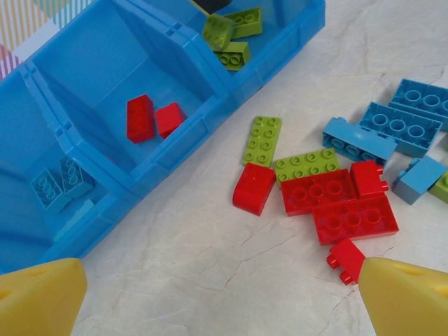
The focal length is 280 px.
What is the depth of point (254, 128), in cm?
32.6
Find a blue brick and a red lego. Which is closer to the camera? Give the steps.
Blue brick: pixel (358, 143), depth ~ 25.4 cm
Red lego: pixel (257, 180), depth ~ 28.6 cm
Comparison: 25.4 < 28.6
Closer: blue brick
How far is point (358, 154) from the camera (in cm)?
27.4
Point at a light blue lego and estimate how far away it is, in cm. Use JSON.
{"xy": [423, 171], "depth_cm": 22.7}
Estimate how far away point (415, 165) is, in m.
0.23
